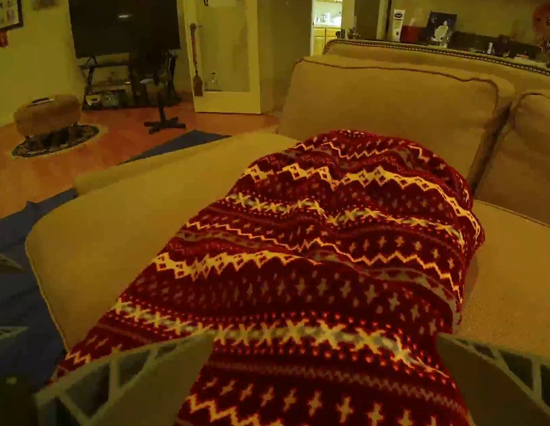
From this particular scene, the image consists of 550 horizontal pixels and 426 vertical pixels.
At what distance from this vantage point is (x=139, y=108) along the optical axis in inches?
169.57

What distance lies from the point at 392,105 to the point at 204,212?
55.9cm

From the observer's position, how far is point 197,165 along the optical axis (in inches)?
30.31

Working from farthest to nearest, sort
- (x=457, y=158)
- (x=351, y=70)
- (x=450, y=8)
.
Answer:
(x=450, y=8)
(x=351, y=70)
(x=457, y=158)

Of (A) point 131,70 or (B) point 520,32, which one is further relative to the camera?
(A) point 131,70

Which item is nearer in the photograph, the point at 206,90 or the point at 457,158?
the point at 457,158

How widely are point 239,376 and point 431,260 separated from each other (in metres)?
0.183

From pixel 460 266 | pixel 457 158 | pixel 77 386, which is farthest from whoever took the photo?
pixel 457 158

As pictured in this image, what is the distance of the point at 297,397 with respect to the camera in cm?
17.8

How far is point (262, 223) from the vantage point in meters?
0.412

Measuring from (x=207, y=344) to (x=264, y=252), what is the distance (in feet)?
0.635

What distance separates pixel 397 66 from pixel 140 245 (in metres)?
0.737

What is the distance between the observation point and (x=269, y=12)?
11.202 feet

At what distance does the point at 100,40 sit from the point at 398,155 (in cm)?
493.6

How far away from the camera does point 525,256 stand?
16.90 inches

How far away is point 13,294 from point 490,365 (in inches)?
71.80

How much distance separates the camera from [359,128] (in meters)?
0.830

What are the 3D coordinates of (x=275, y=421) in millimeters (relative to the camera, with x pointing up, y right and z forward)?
(-117, -2, 171)

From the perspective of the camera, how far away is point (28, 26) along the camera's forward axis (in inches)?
152.01

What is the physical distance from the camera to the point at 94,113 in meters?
4.260

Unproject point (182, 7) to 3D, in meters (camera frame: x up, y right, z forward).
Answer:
(2.470, -1.143, 3.964)

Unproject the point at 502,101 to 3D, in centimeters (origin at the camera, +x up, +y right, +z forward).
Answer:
(25.7, 48.8, 64.5)

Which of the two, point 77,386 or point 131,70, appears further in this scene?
point 131,70
